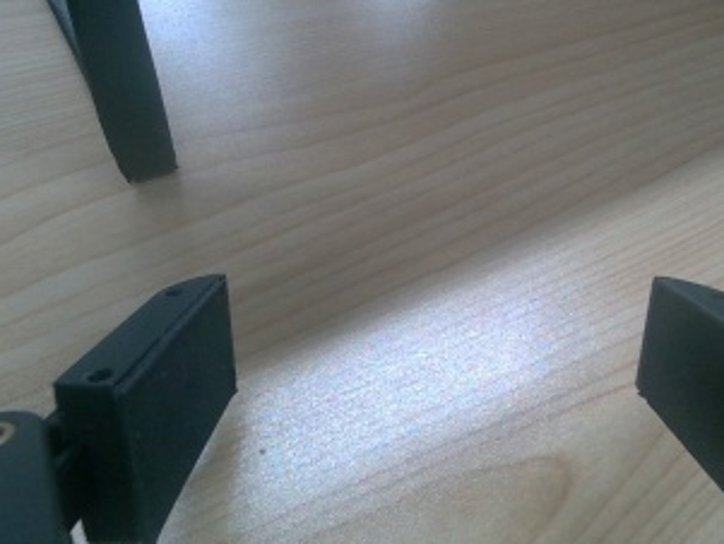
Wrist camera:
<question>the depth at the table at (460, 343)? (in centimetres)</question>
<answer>12.7</answer>
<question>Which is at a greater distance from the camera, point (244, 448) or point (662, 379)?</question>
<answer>point (244, 448)</answer>
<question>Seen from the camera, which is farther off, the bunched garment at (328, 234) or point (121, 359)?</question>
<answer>Bunched garment not found</answer>
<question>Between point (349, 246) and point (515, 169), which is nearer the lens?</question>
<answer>point (349, 246)</answer>
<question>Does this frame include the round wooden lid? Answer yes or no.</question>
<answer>No</answer>
